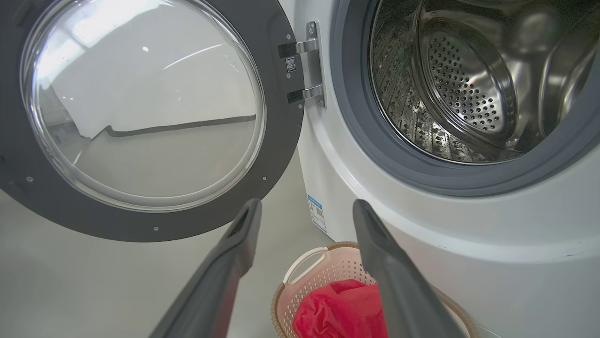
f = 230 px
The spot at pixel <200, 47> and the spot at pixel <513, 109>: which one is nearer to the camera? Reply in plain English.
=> The spot at pixel <200, 47> is the nearer one.
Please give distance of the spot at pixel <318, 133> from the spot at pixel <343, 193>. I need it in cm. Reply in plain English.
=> Best guess: 12.8 centimeters.
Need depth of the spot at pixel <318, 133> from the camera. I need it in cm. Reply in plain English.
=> The camera is 45.1 centimeters from the spot at pixel <318, 133>.
